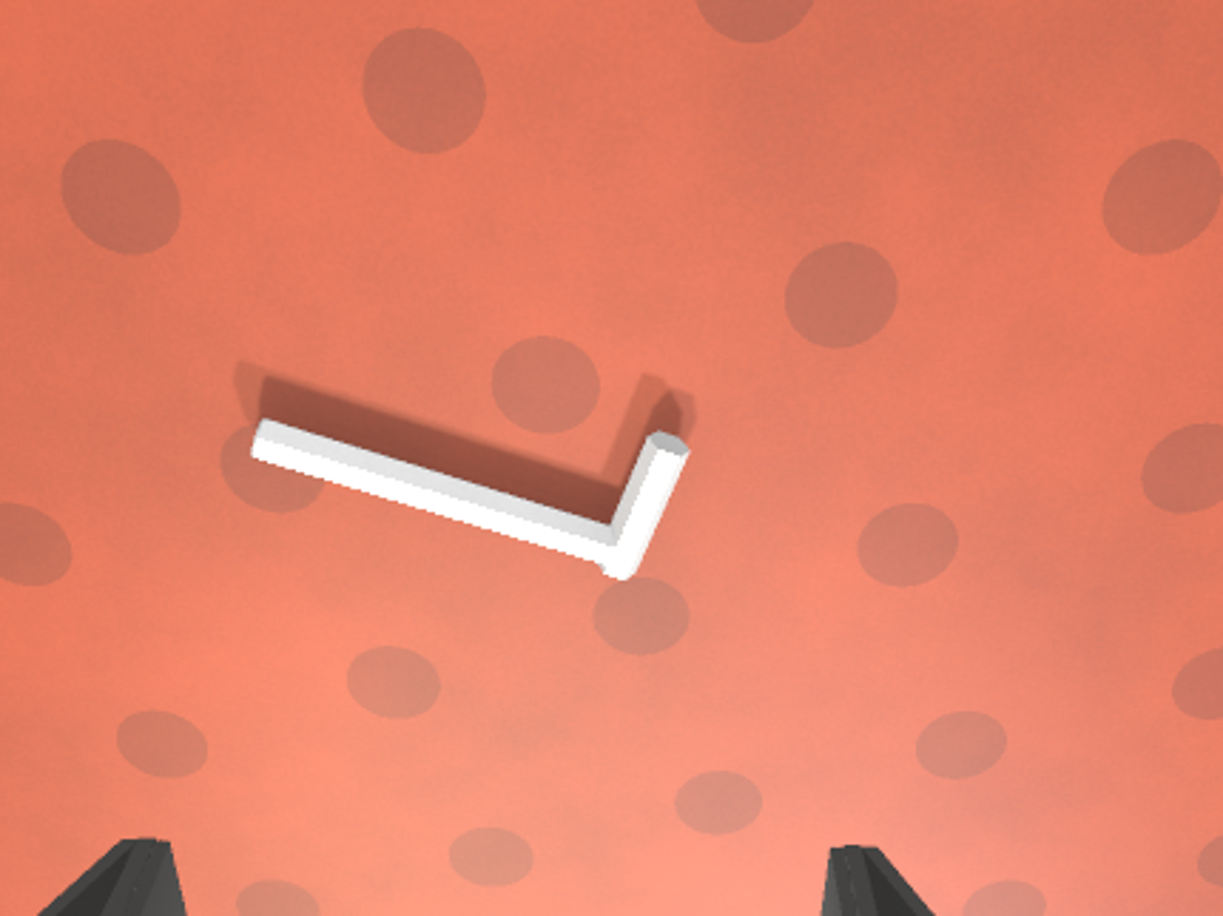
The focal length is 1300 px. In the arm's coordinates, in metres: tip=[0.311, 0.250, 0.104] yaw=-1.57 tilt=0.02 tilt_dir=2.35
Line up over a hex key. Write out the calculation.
Hex key: pixel (493, 504)
Spot straight below the gripper: (559, 416)
Offset right in the picture ≈ -0.010 m
Offset up in the picture ≈ -0.014 m
Picture right, in the arm's axes = (cos(yaw), sin(yaw)) = (cos(-1.57), sin(-1.57)) = (0.001, -1.000)
Picture up, in the arm's axes = (-sin(yaw), cos(yaw)) = (1.000, 0.001)
Move = offset right · picture right + offset up · picture up = -0.010 · (0.001, -1.000) + (-0.014) · (1.000, 0.001) = (-0.014, 0.010) m
Goal = tip + move = (0.311, 0.250) + (-0.014, 0.010) = (0.297, 0.260) m
Distance to move = √((-0.014)² + 0.010²) = 0.017 m
Lined up before the move (within 0.02 m)? 0.017 < 0.02, so yes
